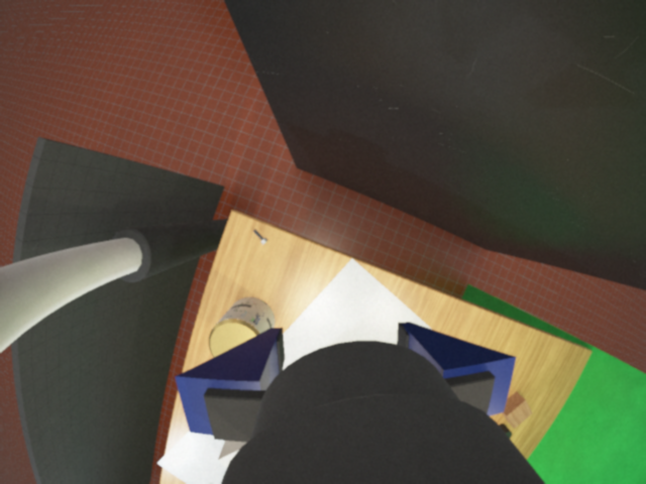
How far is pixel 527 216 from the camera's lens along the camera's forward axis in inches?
17.28

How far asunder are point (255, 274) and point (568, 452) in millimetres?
767

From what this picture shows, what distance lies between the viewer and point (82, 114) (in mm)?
1092

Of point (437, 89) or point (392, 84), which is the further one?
point (392, 84)

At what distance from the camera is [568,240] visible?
1.427ft

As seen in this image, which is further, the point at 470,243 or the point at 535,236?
the point at 470,243

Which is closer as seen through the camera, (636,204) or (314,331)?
(636,204)

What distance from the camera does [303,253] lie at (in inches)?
18.18

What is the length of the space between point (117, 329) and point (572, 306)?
191.6 centimetres

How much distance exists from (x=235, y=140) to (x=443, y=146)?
38.13 inches

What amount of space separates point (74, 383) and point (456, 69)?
2.697 ft

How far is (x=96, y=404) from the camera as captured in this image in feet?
1.935

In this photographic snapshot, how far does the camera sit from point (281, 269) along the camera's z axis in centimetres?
46.3

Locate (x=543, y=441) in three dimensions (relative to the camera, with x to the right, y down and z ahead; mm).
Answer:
(531, 480, 509)

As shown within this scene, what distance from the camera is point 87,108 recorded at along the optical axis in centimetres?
109.0

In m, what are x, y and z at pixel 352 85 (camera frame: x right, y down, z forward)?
(0.029, -0.153, 0.276)

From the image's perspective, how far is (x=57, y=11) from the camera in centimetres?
100.8
